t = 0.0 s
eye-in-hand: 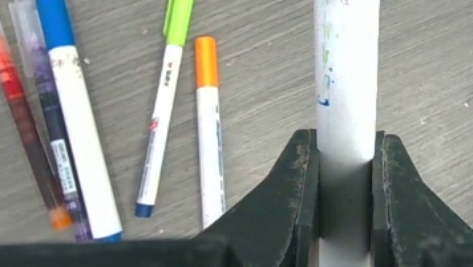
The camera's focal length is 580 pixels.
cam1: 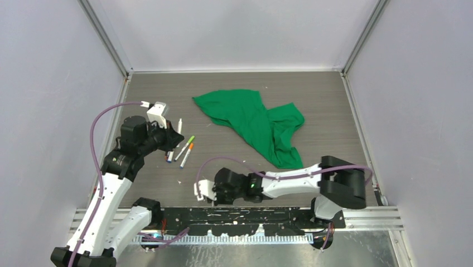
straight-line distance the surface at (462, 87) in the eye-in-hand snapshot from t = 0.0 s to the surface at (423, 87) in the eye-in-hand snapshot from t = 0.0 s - 2.9 cm
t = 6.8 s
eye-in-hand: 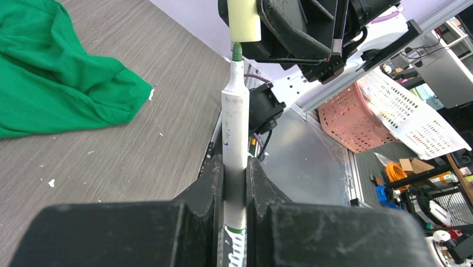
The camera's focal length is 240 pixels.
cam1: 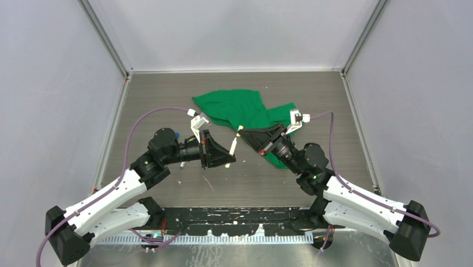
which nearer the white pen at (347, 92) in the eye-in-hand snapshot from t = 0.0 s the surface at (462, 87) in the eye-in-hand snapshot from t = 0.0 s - the white pen at (347, 92) in the eye-in-hand snapshot from t = 0.0 s
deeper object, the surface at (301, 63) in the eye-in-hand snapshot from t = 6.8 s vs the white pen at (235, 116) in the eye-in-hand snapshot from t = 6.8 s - the surface at (301, 63) in the eye-in-hand snapshot from t = 6.8 s
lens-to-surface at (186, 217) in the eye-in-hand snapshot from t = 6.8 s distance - 4.1 cm
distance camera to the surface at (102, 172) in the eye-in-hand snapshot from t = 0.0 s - 33.7 cm
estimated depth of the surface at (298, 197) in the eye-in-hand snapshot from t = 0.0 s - 10.0 cm
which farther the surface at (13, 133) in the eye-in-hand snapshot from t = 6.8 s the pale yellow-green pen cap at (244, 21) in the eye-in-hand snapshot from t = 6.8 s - the surface at (13, 133) in the eye-in-hand snapshot from t = 6.8 s
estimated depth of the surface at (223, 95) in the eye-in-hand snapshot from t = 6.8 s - 10.4 cm
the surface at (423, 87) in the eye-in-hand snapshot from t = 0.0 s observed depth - 36.5 cm
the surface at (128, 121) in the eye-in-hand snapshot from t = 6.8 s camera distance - 41.1 cm
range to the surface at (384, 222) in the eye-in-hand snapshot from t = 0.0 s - 8.6 cm
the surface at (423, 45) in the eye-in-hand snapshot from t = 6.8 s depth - 81.7 cm
